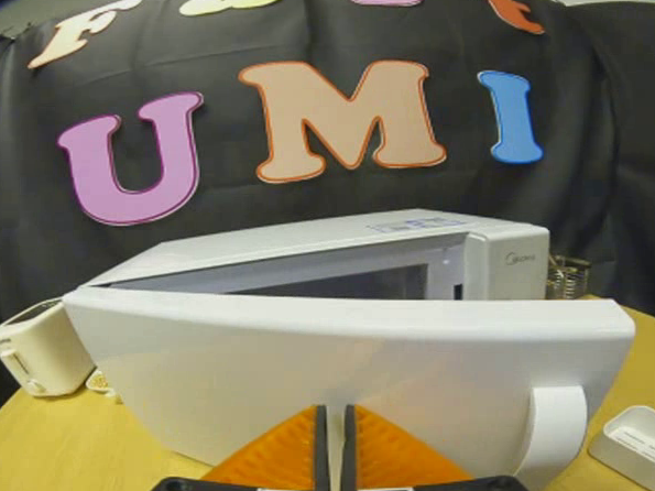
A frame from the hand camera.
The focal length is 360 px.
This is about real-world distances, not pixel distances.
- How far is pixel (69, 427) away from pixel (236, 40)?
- 0.79 metres
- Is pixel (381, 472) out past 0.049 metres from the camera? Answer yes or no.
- Yes
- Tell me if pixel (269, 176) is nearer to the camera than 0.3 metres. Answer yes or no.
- No
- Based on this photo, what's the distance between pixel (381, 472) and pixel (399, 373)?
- 0.05 metres
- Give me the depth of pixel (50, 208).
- 0.54 metres
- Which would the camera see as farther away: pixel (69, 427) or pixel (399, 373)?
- Pixel (69, 427)
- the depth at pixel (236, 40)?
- 0.55 metres
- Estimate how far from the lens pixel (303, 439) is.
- 0.11 metres
